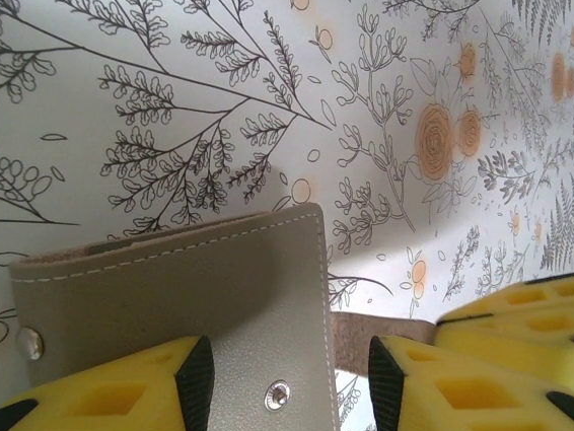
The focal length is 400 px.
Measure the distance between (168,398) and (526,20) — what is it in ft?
1.058

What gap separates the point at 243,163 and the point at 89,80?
0.156ft

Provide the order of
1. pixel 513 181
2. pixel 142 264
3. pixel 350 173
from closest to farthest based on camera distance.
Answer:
pixel 142 264, pixel 350 173, pixel 513 181

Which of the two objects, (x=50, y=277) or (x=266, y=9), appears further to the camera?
(x=266, y=9)

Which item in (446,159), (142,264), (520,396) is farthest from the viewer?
(446,159)

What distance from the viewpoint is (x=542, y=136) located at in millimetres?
315

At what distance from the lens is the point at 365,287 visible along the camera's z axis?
17.0 cm

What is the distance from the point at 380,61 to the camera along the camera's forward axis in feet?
0.533

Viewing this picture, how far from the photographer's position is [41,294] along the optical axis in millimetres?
77

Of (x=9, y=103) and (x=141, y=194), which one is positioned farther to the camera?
(x=141, y=194)

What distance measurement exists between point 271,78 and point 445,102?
11.8 cm

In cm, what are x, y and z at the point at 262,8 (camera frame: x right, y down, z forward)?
(-0.8, -6.4, 12.0)

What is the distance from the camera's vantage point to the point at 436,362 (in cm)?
7.4

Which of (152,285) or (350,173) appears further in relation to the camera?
(350,173)

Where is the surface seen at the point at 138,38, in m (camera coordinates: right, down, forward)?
(-0.037, -0.044, 0.096)

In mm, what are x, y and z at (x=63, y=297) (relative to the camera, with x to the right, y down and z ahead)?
(-44, 16, 78)

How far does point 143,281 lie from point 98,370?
0.066 ft

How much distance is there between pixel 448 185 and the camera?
0.214 m

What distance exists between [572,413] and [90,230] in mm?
98

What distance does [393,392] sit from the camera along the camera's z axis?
74mm

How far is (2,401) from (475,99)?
0.808ft

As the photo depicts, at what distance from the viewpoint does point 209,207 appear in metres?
0.114

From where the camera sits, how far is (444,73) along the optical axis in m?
0.200
